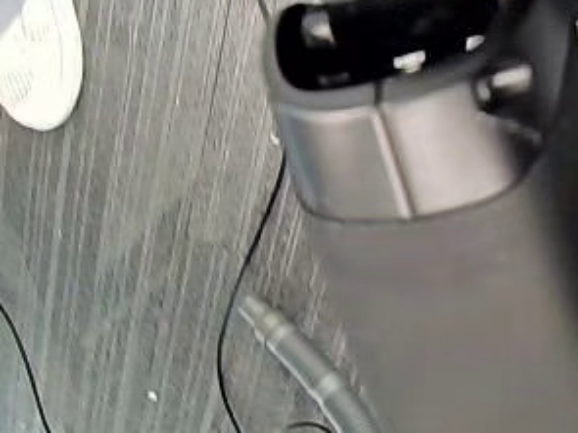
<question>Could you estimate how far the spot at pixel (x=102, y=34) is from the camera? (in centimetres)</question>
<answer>approximately 77.9 cm</answer>
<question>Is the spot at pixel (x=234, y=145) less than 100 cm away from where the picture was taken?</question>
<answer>yes</answer>
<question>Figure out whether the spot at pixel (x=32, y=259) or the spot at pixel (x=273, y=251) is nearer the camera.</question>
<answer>the spot at pixel (x=273, y=251)</answer>
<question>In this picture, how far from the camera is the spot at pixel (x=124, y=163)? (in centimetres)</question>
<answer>approximately 80.3 cm</answer>
